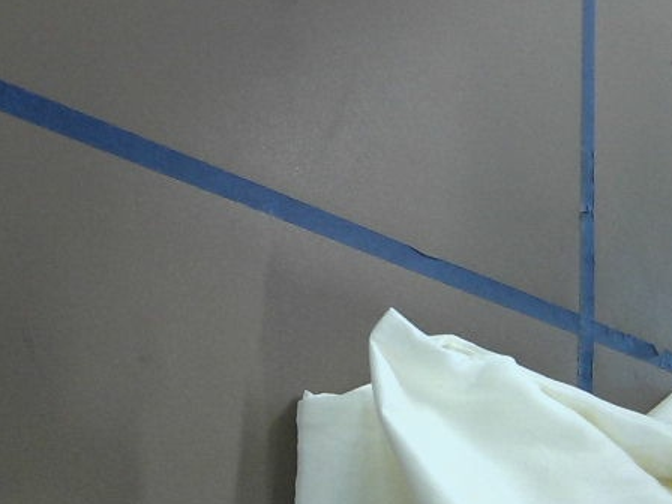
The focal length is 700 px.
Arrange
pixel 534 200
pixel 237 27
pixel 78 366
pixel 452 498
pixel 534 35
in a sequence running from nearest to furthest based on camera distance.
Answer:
1. pixel 78 366
2. pixel 452 498
3. pixel 237 27
4. pixel 534 200
5. pixel 534 35

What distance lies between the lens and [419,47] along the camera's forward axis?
0.313 metres

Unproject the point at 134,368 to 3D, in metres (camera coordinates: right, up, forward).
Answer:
(-0.061, -0.035, 0.206)

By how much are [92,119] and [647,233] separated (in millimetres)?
288

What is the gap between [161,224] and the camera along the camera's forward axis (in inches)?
8.75

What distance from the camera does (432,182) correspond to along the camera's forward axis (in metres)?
0.296

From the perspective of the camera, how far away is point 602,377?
326mm

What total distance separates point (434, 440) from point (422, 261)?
75 millimetres

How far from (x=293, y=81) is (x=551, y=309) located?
15.3cm

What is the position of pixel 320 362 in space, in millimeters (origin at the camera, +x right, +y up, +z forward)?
(-6, -38, 242)

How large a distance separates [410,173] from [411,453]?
0.118m

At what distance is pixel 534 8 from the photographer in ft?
1.211

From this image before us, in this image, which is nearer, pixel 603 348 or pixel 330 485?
pixel 330 485

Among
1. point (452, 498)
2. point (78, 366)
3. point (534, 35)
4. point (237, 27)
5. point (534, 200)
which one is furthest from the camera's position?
point (534, 35)

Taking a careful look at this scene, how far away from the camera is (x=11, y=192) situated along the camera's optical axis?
19.8cm

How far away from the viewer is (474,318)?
28.9 centimetres

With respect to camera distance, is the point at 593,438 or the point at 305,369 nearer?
the point at 305,369

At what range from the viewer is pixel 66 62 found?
0.219 meters

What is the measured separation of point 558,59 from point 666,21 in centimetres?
12.1

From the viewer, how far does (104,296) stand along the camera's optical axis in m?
0.206

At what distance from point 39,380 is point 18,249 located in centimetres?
3.8

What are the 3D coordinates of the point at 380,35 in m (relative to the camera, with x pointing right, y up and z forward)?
(0.019, 0.092, 0.301)

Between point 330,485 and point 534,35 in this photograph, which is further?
point 534,35
